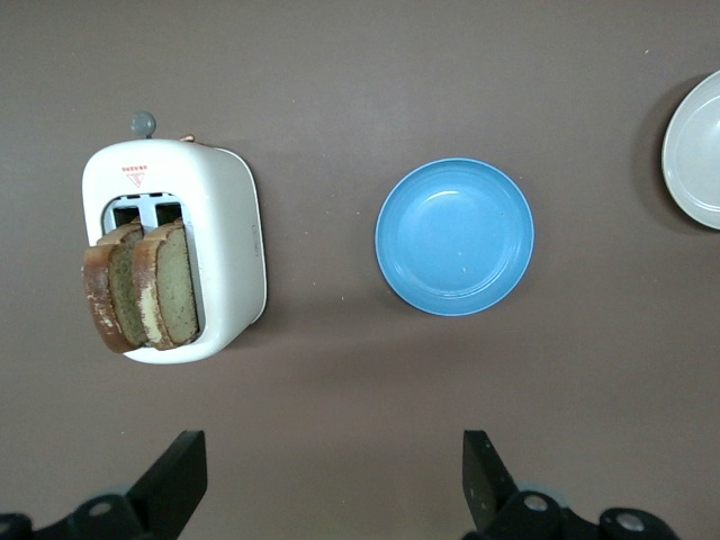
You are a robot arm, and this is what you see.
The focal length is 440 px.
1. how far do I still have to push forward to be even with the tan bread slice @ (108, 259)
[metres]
Estimated 0.201 m.
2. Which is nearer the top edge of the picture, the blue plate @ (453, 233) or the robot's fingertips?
The blue plate @ (453, 233) is nearer the top of the picture than the robot's fingertips.
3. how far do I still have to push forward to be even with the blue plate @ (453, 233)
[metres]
Estimated 0.408 m.
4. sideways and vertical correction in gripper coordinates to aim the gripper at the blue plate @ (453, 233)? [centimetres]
In the gripper's own frame, pointing the fingers straight at the blue plate @ (453, 233) calls for a shift of 12.6 cm to the right and 8.0 cm up.
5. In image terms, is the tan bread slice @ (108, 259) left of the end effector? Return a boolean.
True
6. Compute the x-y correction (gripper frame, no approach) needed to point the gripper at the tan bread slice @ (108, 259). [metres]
Go 0.202 m to the left and 0.058 m up.
